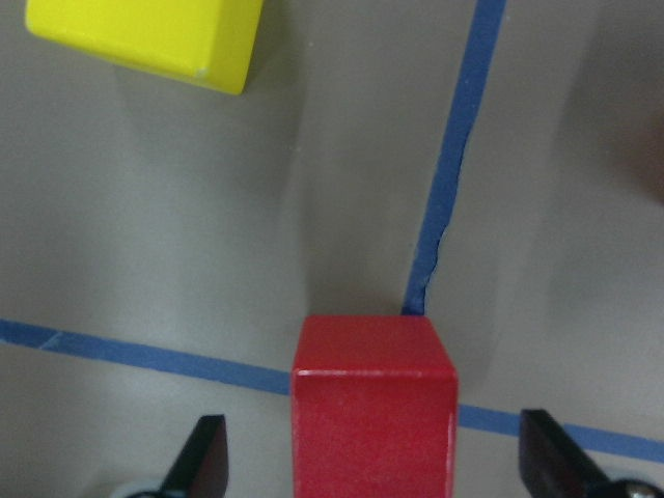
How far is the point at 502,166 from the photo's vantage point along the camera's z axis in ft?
0.574

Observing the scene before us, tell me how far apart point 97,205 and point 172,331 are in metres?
0.056

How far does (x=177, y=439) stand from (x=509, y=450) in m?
0.137

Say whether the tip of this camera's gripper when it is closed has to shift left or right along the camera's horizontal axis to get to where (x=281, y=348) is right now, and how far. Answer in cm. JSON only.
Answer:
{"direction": "left", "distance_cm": 3.3}

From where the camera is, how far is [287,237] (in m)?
0.182

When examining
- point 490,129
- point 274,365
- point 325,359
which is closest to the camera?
point 325,359

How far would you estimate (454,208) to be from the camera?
0.585ft

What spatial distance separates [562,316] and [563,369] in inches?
0.88

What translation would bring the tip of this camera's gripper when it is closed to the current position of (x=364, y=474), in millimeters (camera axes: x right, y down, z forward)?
(-3, 10, -15)

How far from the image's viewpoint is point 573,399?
19.3 centimetres

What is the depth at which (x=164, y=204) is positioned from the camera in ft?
0.592

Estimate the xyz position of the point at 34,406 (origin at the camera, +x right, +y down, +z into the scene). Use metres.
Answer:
(-0.124, 0.065, 0.199)

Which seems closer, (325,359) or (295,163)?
(325,359)

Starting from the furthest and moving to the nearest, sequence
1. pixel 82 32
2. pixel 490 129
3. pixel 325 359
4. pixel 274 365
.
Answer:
pixel 274 365 → pixel 490 129 → pixel 325 359 → pixel 82 32

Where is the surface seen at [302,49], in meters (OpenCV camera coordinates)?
(-0.011, -0.069, 0.167)

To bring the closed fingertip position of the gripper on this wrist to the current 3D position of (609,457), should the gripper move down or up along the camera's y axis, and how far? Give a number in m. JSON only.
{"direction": "down", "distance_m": 0.028}

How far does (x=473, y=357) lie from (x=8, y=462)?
0.659 feet

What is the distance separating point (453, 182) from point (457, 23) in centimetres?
5.4

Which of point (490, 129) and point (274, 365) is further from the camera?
point (274, 365)

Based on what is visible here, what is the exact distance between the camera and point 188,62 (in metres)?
0.123

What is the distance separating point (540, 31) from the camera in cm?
16.5

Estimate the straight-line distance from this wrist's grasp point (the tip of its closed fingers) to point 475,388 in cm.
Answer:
5.6

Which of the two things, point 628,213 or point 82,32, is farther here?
point 628,213

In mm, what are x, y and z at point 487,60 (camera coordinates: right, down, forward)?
(53, -65, 168)

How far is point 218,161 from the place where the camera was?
177 millimetres

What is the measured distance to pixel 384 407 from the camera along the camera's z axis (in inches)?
5.57

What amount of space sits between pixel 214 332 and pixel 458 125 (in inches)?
4.77
